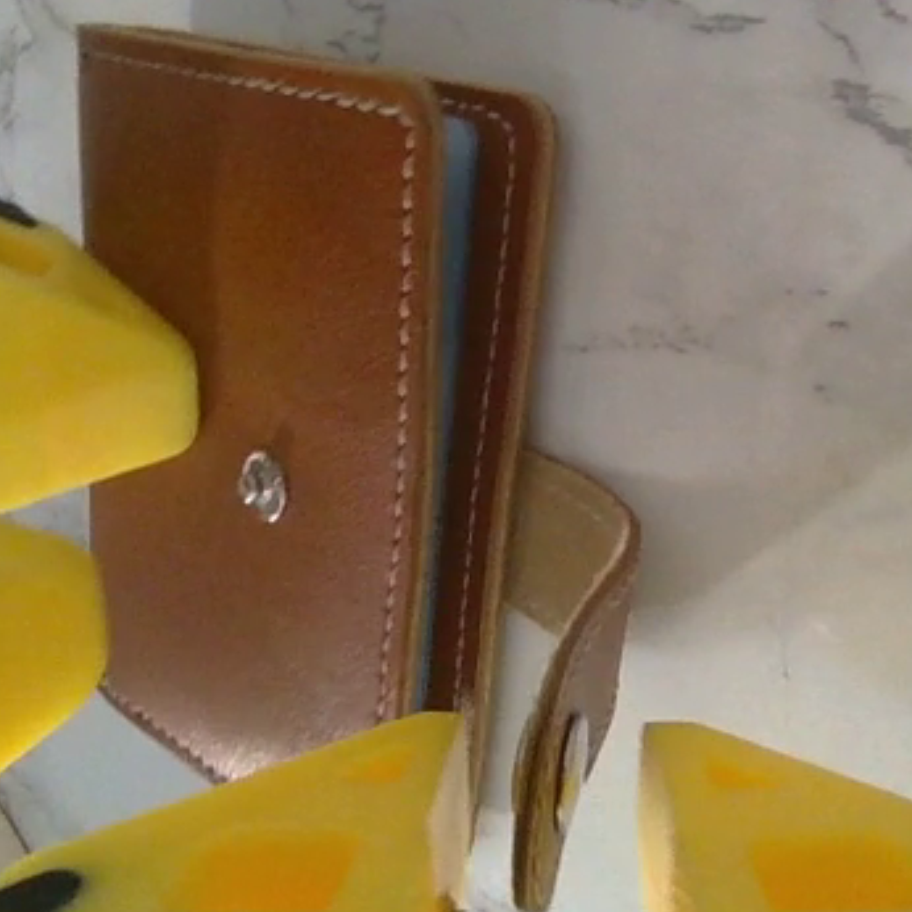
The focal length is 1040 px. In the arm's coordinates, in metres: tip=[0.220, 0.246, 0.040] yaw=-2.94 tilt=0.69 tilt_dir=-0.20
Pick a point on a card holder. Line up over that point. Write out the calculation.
Card holder: at (312, 570)
Going straight down, the gripper lands at: (604, 733)
Error right in the picture ~ -0.046 m
Error up in the picture ~ 0.005 m
Picture right, in the arm's axes = (cos(yaw), sin(yaw)) = (cos(-2.94), sin(-2.94)) = (-0.980, -0.200)
Picture up, in the arm's axes = (-sin(yaw), cos(yaw)) = (0.200, -0.980)
Move = error right * picture right + error up * picture up = -0.046 * (-0.980, -0.200) + 0.005 * (0.200, -0.980) = (0.046, 0.004) m
New position = tip + move = (0.220, 0.246) + (0.046, 0.004) = (0.266, 0.250) m
Distance to move = sqrt(0.046**2 + 0.004**2) = 0.046 m
Already lined up (within 0.02 m)? 0.046 >= 0.02, so no
